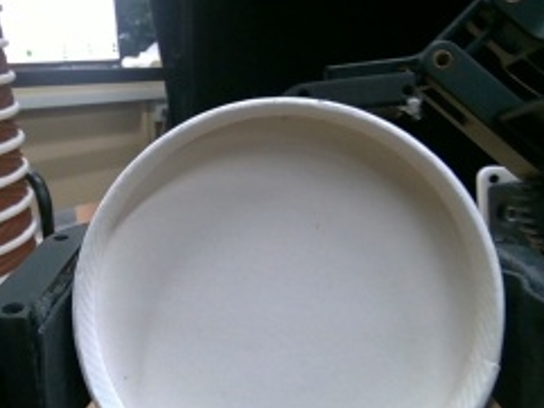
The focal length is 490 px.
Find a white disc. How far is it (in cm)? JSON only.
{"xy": [290, 305], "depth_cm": 8.8}
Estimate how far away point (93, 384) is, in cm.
8.0
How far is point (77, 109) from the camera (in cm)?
168.6
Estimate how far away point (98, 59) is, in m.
2.028
